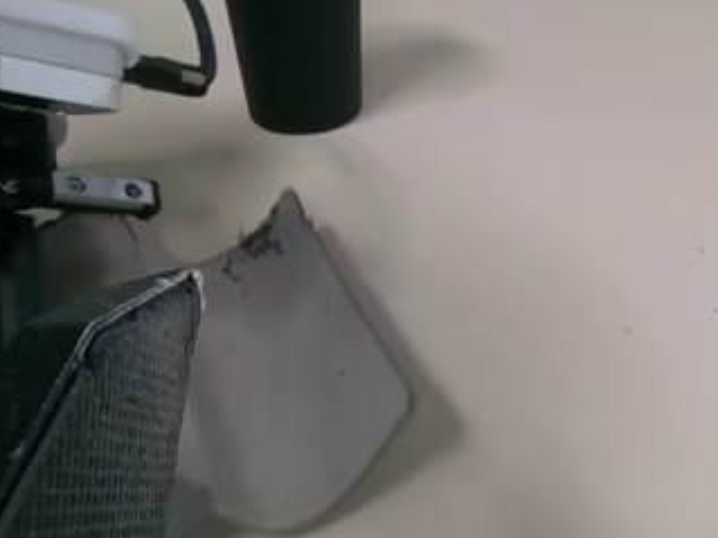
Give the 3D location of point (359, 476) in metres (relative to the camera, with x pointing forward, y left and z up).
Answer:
(0.259, 0.000, -0.060)

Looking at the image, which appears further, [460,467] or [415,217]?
[415,217]

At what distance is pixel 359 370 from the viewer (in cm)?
29.8

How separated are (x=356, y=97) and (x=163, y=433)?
39.3cm

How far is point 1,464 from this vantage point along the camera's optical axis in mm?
63

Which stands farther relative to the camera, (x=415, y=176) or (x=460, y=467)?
(x=415, y=176)

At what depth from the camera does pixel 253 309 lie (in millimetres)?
332

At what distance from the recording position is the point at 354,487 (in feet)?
0.84

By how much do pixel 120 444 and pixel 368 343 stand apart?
233 mm

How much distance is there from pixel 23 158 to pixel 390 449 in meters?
0.14

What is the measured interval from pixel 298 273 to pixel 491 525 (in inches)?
5.53

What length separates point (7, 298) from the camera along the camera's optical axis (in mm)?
275

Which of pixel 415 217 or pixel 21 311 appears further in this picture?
pixel 415 217

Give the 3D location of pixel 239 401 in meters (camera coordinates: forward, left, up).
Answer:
(0.292, 0.038, -0.043)

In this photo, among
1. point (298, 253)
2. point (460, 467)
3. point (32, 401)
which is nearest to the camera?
point (32, 401)

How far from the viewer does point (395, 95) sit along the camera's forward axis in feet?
1.61

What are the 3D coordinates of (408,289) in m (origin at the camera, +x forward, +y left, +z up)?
(0.334, -0.019, -0.007)

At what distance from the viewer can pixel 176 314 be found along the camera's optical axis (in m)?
0.10

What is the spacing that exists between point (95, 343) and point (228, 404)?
0.22 m

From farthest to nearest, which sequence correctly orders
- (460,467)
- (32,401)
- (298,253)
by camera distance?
(298,253) > (460,467) > (32,401)

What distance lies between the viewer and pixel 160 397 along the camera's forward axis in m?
0.09

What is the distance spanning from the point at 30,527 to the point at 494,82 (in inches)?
18.28

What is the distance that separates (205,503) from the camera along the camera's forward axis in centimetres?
25.7
